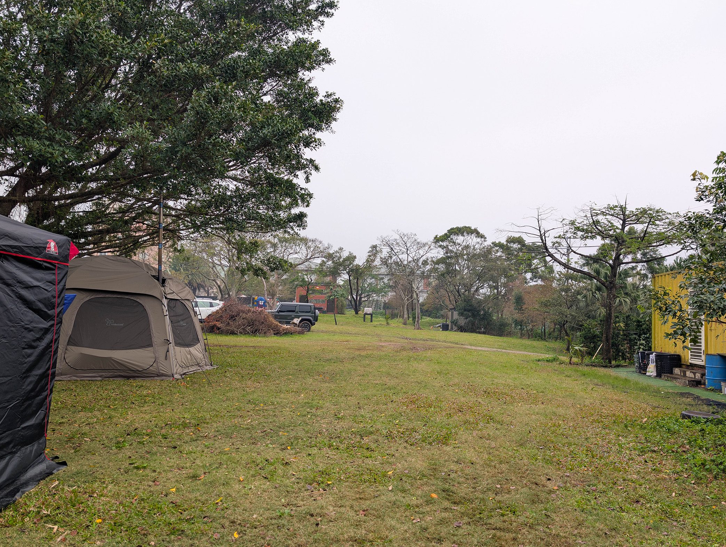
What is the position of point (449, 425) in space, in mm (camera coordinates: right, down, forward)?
(1206, 2109, 6041)

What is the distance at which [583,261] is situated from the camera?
16.8 meters

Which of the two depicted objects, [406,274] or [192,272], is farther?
[192,272]

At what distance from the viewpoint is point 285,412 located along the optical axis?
6614 millimetres

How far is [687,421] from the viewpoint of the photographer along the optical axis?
19.2 ft

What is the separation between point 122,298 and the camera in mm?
8867

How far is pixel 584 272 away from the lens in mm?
15036

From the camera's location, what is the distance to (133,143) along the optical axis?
7721mm

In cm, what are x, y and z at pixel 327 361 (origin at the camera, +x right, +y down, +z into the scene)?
(-96, 248, 1241)

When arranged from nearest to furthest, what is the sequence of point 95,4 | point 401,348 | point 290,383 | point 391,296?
point 95,4 < point 290,383 < point 401,348 < point 391,296

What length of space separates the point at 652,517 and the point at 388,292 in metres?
46.0

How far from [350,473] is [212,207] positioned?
23.6ft

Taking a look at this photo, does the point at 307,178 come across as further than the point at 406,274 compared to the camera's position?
No

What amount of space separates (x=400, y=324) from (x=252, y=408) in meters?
32.0

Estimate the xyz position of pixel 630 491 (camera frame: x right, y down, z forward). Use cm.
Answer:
(245, 199, 387)

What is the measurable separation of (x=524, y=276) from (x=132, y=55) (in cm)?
3088

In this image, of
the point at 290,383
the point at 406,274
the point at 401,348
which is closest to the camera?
the point at 290,383

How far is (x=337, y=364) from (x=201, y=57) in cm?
757

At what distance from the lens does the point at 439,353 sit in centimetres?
1562

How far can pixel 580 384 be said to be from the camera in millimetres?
10137

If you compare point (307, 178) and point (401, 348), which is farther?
point (401, 348)

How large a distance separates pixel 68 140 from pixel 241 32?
11.5ft

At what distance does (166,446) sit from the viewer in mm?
5036
